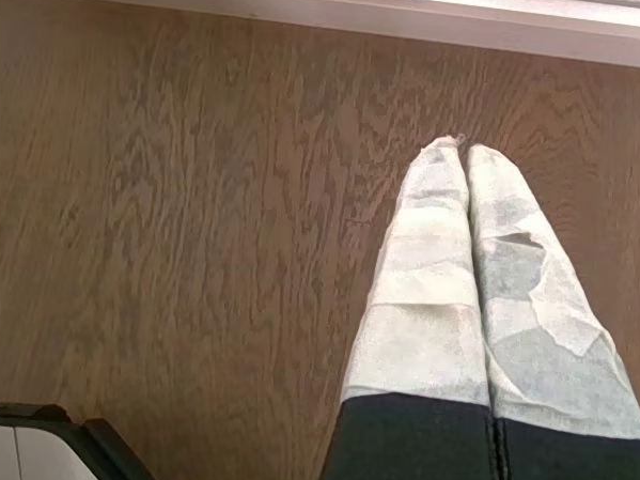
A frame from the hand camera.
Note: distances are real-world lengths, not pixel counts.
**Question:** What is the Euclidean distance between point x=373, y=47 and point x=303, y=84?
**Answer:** 9.1 cm.

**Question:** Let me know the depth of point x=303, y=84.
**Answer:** 77.7 cm.

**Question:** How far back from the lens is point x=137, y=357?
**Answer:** 73.0 cm.

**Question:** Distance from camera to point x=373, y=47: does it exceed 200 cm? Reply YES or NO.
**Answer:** NO.

